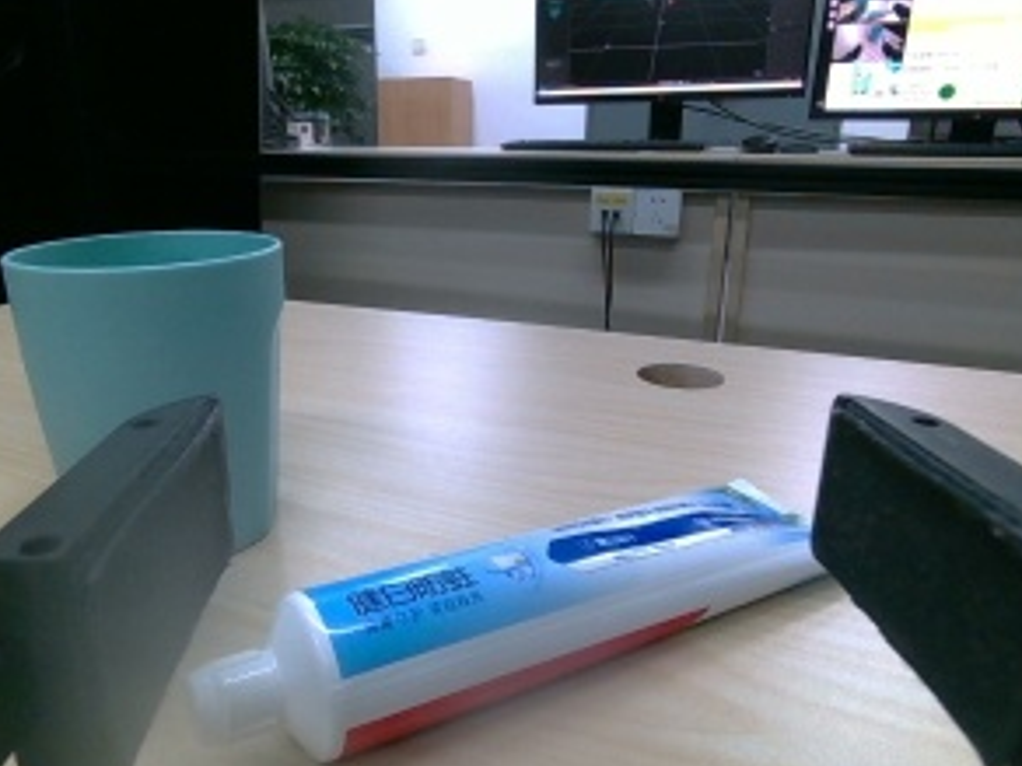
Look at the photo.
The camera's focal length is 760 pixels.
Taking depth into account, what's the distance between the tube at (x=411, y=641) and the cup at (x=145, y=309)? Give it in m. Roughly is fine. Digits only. 0.12
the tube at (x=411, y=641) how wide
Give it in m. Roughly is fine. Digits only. 0.04
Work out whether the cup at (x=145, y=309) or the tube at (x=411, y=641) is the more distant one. cup
